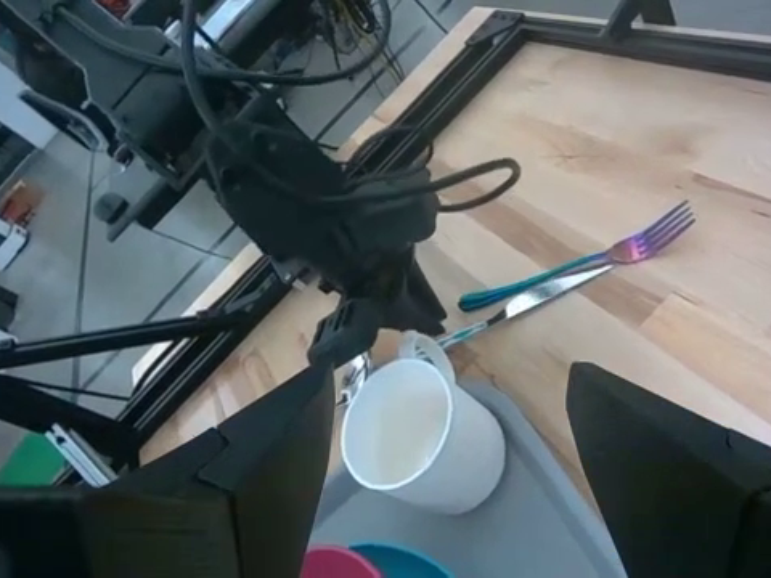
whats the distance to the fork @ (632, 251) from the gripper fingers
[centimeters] 34.3
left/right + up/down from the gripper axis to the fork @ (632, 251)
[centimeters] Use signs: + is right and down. [16.7, 5.6]
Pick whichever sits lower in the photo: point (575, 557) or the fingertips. point (575, 557)
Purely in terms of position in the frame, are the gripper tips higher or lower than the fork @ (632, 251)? lower
